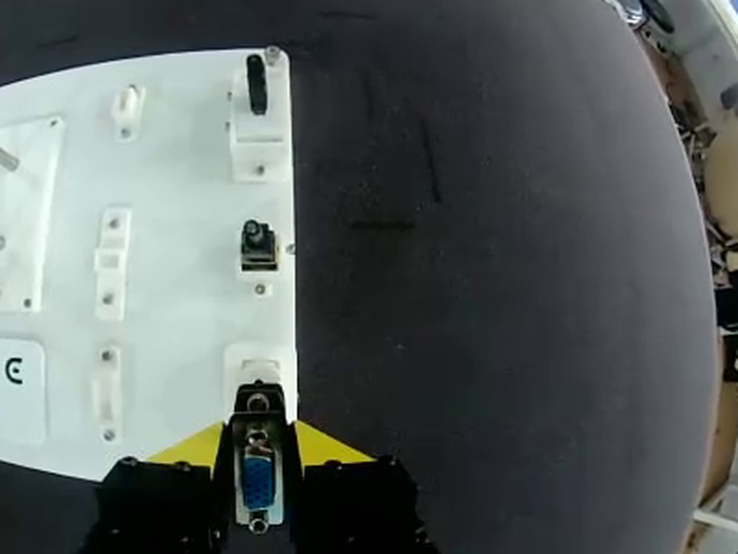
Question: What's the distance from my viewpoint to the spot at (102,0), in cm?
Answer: 19.4 cm.

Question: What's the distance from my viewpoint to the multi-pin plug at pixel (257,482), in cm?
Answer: 9.1 cm.

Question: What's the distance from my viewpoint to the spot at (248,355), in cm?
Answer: 17.7 cm.

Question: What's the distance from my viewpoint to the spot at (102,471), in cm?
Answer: 14.9 cm.

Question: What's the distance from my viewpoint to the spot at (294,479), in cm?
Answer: 8.5 cm.

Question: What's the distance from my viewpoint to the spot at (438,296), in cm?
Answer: 21.6 cm.

